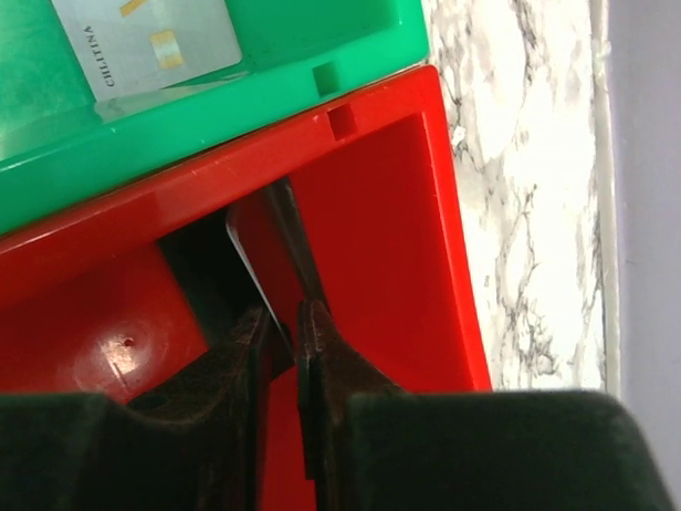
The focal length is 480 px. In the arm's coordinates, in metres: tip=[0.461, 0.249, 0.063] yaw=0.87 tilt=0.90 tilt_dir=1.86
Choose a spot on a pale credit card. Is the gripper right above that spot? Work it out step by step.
Pale credit card: pixel (147, 27)
Spot straight below the gripper: (226, 282)
Offset right in the picture ≈ -0.027 m
Offset up in the picture ≈ 0.087 m
Picture right, in the arm's axes = (cos(yaw), sin(yaw)) = (cos(0.87), sin(0.87)) = (0.645, 0.764)
Picture up, in the arm's axes = (-sin(yaw), cos(yaw)) = (-0.764, 0.645)
Move = offset right × picture right + offset up × picture up = -0.027 × (0.645, 0.764) + 0.087 × (-0.764, 0.645) = (-0.084, 0.035) m
New position = tip + move = (0.461, 0.249) + (-0.084, 0.035) = (0.377, 0.284) m
Length of the move = √((-0.084)² + 0.035²) = 0.091 m
Lined up (within 0.02 m)? 0.091 ≥ 0.02, so no
